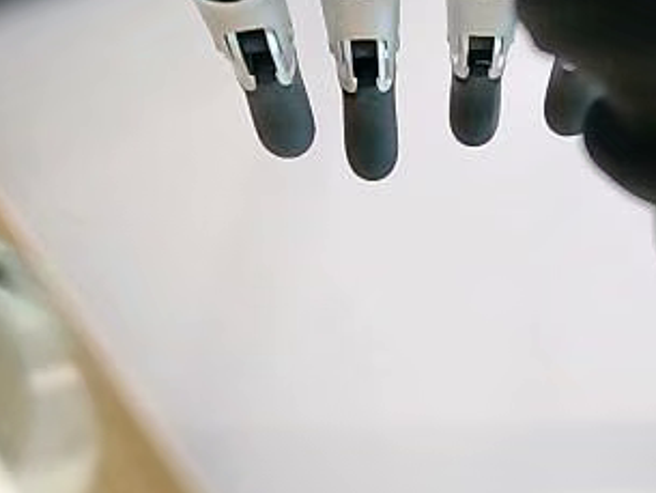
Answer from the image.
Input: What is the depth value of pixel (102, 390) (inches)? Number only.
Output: 8.0
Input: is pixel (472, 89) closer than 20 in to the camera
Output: Yes
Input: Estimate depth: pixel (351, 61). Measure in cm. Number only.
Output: 15.3
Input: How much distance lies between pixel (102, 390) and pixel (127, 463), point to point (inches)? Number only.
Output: 0.9
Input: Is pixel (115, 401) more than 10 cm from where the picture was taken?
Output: Yes
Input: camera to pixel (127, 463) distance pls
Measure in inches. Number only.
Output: 8.0
